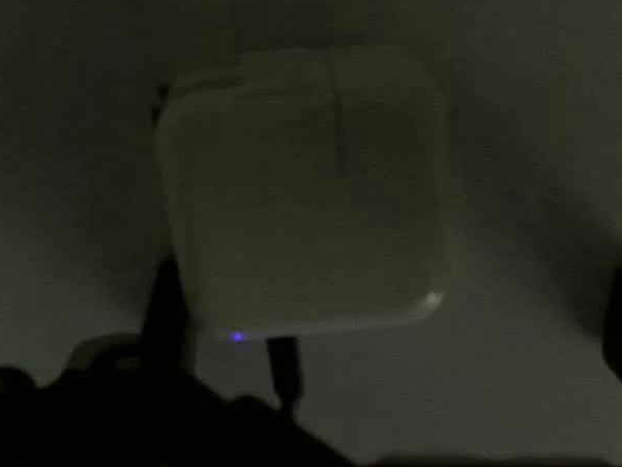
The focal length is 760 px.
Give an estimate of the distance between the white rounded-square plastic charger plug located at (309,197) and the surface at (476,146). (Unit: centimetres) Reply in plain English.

Measured in 3D, the distance from the white rounded-square plastic charger plug located at (309,197) to the surface at (476,146) is 4.6cm.

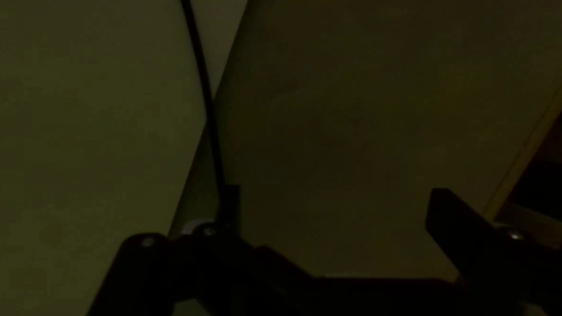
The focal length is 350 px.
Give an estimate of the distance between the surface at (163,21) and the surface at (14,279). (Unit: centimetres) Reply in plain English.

Measured in 3D, the distance from the surface at (163,21) to the surface at (14,279) is 15.9cm.

